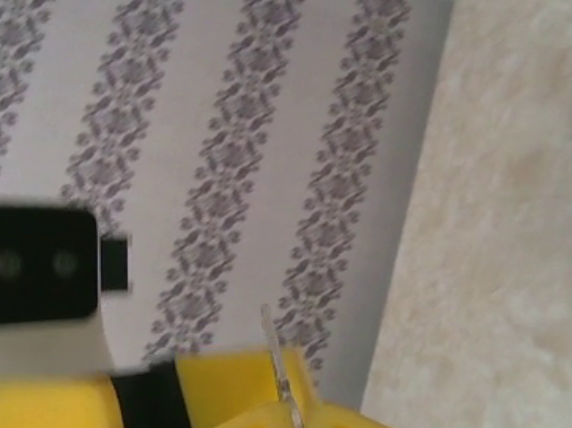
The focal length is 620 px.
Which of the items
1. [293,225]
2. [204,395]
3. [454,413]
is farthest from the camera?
[293,225]

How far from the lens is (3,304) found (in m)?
0.20

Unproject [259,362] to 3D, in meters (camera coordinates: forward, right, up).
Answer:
(0.166, -0.007, -0.040)

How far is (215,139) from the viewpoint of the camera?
0.72 meters

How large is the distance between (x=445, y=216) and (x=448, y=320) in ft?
0.36

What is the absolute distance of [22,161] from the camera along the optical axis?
67.4cm

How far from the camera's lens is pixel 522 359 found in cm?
42.2

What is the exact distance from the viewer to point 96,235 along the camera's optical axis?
0.22 m

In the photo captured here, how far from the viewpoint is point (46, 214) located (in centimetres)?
20.8

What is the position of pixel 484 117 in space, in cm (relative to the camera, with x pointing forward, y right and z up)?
(57.3, 18.5, 9.1)

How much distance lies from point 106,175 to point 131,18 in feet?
0.60

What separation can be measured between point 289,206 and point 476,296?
289mm

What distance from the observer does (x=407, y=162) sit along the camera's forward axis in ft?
2.51

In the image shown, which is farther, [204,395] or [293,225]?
[293,225]

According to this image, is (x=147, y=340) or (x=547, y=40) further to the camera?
(x=147, y=340)

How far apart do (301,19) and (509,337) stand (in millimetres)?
469

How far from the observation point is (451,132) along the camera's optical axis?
634 millimetres

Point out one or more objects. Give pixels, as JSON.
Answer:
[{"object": "key", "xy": [278, 365]}]
